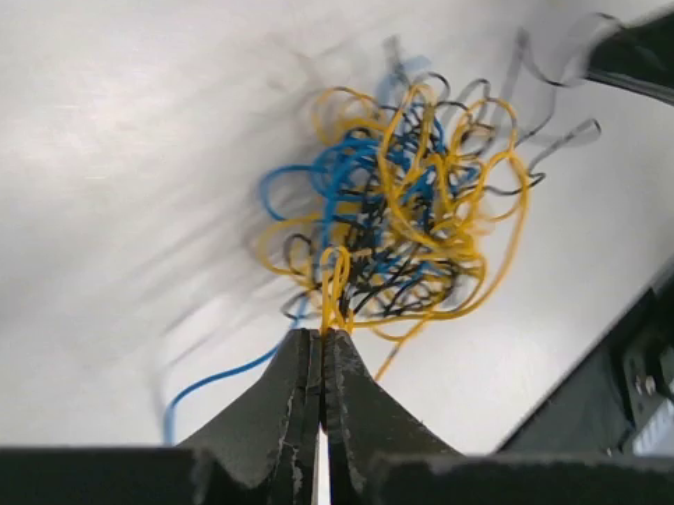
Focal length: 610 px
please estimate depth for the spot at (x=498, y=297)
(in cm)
32.6 centimetres

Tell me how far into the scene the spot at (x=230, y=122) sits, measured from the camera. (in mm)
223 millimetres

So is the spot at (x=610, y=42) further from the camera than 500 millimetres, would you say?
nope

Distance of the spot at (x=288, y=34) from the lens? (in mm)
232 millimetres

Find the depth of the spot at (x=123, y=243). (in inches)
8.1 inches

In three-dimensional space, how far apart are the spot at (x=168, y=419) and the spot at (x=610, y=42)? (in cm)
22.9 centimetres

